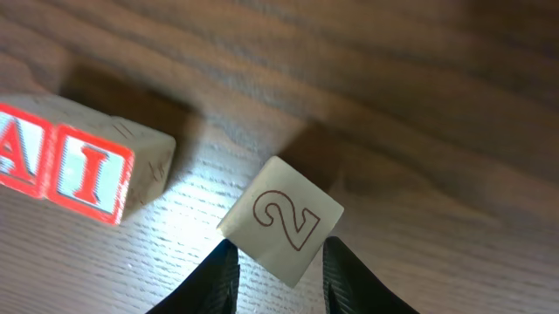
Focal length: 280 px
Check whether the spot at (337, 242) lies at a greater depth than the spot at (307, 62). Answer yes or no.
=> No
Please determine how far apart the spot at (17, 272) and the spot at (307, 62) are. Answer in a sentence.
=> Going straight from the spot at (17, 272) to the spot at (307, 62) covers 7 inches.
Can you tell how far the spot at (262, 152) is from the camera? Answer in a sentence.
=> The range from the camera to the spot at (262, 152) is 5 inches.
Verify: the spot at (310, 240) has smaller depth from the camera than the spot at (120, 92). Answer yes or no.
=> Yes
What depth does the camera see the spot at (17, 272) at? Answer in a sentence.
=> The estimated depth of the spot at (17, 272) from the camera is 6 inches.
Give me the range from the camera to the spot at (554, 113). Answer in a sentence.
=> Looking through the camera, the spot at (554, 113) is about 4 inches away.
